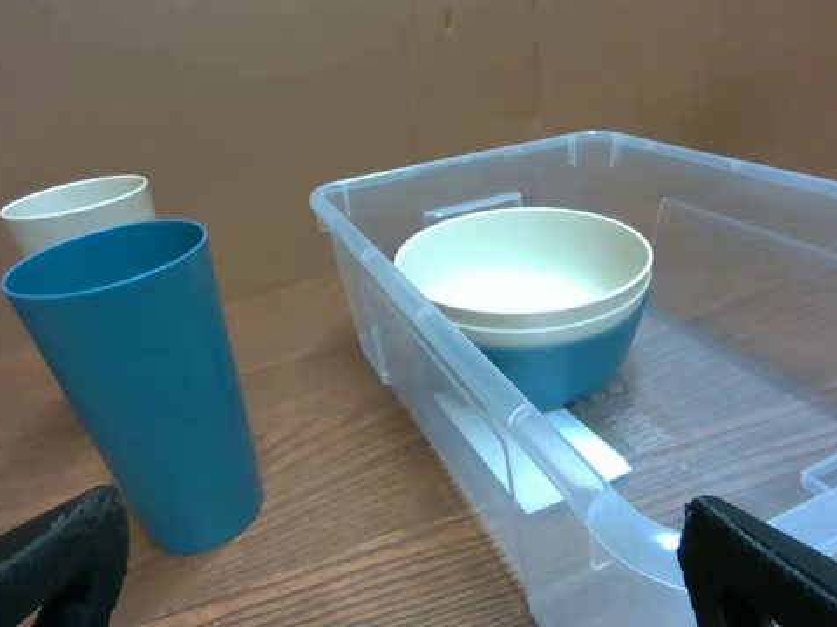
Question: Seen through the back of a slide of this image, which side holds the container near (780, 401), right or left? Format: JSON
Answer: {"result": "left"}

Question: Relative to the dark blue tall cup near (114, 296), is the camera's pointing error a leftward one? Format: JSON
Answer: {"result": "no"}

